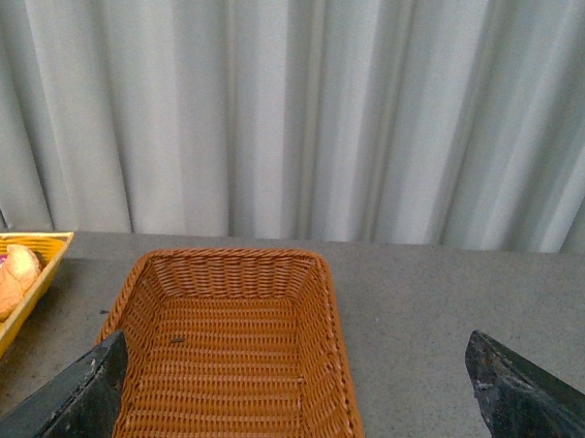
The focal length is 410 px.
Q1. Which direction along the image's vertical axis must the gripper shift to point at the brown basket at (239,398)? Tell me briefly.
A1. Needs to go down.

Q2. how far ahead along the gripper direction is the brown basket at (239,398)
[inches] Tell me briefly.
A2. Roughly 8.0 inches ahead of the tips.

Q3. Is the brown basket at (239,398) on the left or right of the gripper as seen in the photo? Tell me briefly.
A3. That's left.

